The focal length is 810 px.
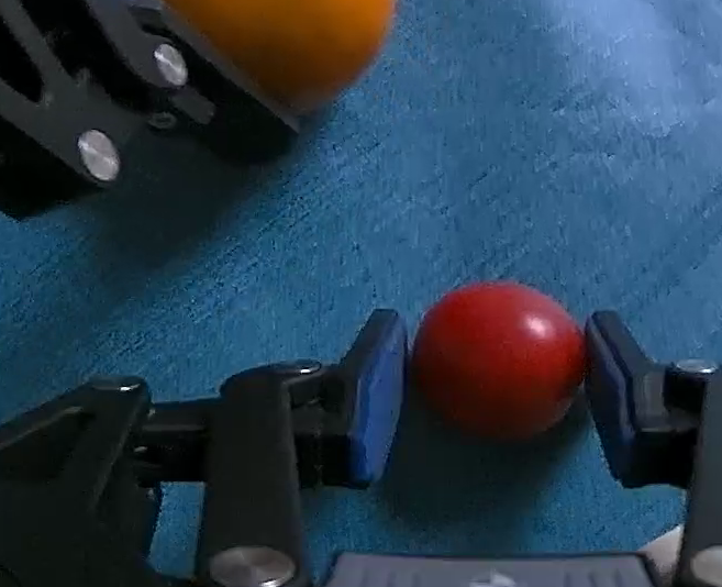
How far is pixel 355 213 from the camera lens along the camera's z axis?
18.3cm

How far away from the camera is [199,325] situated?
17.7 cm

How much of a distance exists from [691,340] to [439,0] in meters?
0.105

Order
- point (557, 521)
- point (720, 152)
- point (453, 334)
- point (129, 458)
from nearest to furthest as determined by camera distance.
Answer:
point (129, 458) → point (453, 334) → point (557, 521) → point (720, 152)

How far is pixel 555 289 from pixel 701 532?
11.6 centimetres

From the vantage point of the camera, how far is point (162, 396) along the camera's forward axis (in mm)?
173

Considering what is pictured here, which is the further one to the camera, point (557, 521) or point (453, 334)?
point (557, 521)

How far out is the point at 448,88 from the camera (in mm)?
191

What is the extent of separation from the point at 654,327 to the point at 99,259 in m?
0.125

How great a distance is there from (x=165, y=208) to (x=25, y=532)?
0.414ft

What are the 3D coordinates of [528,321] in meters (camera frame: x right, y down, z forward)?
(0.028, 0.005, 0.136)

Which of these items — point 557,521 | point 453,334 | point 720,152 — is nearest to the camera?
point 453,334

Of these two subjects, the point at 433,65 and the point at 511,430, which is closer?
the point at 511,430

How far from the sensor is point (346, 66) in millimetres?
160

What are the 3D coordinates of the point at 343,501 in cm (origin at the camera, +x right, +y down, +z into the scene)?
(-0.4, 4.3, 16.5)

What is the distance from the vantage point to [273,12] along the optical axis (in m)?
0.148

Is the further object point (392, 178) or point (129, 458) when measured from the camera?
point (392, 178)

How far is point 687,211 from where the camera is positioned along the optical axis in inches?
7.14

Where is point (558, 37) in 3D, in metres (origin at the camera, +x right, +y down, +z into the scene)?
(0.049, -0.064, 0.194)

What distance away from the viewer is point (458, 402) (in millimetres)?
141

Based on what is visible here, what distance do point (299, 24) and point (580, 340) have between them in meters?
0.078

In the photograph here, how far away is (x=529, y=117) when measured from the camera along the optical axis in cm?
18.9

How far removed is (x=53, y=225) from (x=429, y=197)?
0.088m
